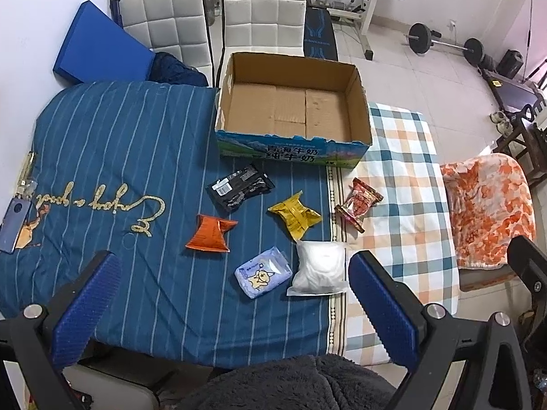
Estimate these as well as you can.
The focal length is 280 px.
Point to a checked cloth, then give the depth in millimetres. Answer 'can't see it' if you can't see it. (403, 189), 579 mm
Locate an orange packet with one point. Answer 'can't see it' if you can't see it. (212, 233)
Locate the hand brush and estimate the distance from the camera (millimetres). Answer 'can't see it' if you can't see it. can't see it
Find a blue striped cloth. Give the pixel, then the depth in millimetres. Answer 'can't see it' if you can't see it. (141, 144), 655 mm
distance from camera to the pale blue tissue pack? Use a full sentence. Answer 'can't see it' if you can't see it. The camera is separated from the pale blue tissue pack by 497 mm.
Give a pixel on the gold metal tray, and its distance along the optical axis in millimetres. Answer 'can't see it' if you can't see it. can't see it
